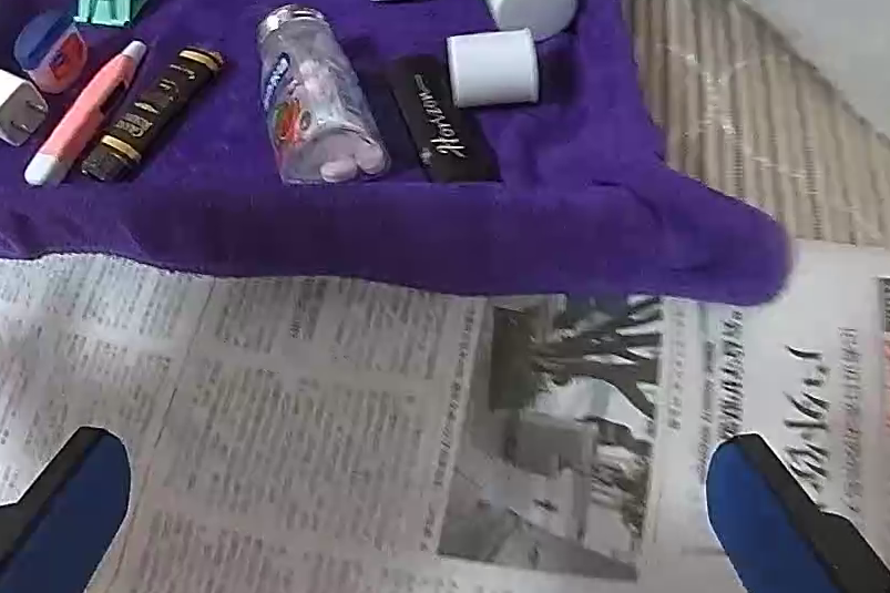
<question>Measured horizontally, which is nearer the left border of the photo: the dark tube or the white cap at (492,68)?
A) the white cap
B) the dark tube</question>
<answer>B</answer>
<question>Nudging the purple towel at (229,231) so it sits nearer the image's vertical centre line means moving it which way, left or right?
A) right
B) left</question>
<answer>A</answer>
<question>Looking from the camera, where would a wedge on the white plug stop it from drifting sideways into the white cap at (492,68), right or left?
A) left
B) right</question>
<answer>B</answer>
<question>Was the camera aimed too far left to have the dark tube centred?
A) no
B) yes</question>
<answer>A</answer>
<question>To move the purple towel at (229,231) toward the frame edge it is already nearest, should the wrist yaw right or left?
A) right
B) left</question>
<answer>A</answer>
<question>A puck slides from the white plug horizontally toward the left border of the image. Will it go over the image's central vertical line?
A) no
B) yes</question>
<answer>A</answer>
